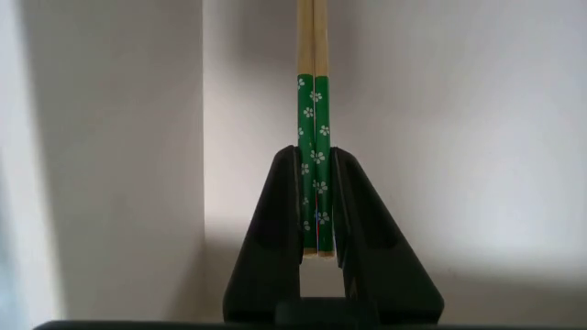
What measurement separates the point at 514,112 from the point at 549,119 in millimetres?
25

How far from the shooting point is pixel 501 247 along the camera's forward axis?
0.231 meters

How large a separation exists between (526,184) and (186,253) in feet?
0.852

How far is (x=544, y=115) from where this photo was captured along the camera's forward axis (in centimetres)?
21.3

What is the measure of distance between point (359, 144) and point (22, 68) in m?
0.191

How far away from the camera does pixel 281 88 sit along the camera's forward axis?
224 mm

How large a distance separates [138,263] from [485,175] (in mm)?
244

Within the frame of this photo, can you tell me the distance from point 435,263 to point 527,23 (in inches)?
7.29

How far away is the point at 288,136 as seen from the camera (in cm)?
23.1

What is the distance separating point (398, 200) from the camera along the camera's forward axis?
0.233 m

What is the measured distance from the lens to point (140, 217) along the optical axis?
0.169 m

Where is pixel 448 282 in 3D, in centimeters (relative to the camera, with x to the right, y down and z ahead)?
(12.5, 9.5, 23.9)

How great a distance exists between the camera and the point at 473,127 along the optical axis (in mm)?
220

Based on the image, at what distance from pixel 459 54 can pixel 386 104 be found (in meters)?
0.060

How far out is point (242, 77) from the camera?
223 millimetres

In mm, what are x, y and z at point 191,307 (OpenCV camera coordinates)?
(-80, 114, 236)

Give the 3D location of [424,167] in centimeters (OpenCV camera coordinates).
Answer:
(10.0, 0.2, 22.8)

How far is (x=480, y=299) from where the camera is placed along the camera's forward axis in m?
0.239
